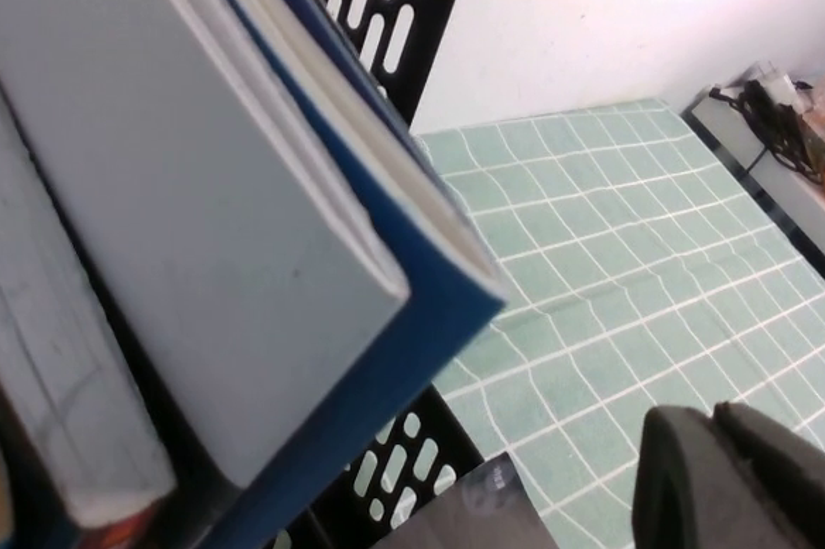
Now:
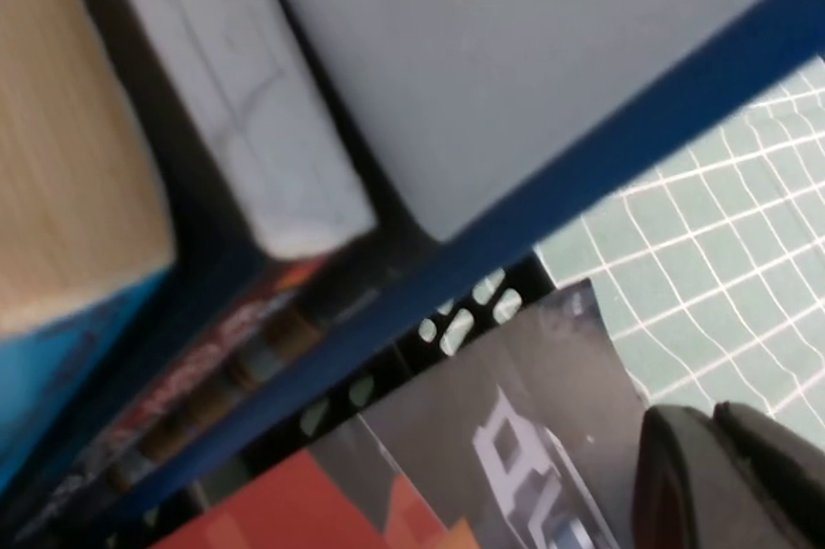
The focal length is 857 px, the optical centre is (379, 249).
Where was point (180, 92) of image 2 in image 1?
[11, 398]
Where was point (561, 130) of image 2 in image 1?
[300, 404]
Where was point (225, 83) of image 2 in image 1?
[50, 385]
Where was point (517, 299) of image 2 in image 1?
[453, 474]
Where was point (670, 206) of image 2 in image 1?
[618, 355]
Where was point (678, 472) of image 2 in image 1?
on the gripper
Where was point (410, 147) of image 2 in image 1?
[206, 416]
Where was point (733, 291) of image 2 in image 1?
hidden
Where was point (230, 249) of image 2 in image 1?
[54, 521]
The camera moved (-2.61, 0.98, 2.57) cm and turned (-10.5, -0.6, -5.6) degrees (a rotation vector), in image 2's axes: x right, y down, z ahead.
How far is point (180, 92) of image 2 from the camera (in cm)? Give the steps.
In image 1: (11, 398)
Lens distortion: small
With the camera's turn undone = (11, 398) rotated by (10.5, 0.6, 5.6) degrees = (21, 204)
Disparity in x = 21 - 180 = -159 px
Pixels from centre = 21 - 379 = -358 px
Depth = (focal length * move right - pixels from centre * move ahead) / disparity = (857 * (-2.61) - (-358) * 2.57) / (-159) = (-2236.77 - (-920.06)) / (-159) = -1316.71 / (-159) = 8.3 cm
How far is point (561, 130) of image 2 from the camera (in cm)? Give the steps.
In image 1: (300, 404)
Lens distortion: small
With the camera's turn undone = (300, 404) rotated by (10.5, 0.6, 5.6) degrees = (303, 238)
Disparity in x = 303 - 561 = -258 px
Pixels from centre = 303 - 379 = -76 px
Depth = (focal length * move right - pixels from centre * move ahead) / disparity = (857 * (-2.61) - (-76) * 2.57) / (-258) = (-2236.77 - (-195.32)) / (-258) = -2041.45 / (-258) = 7.9 cm
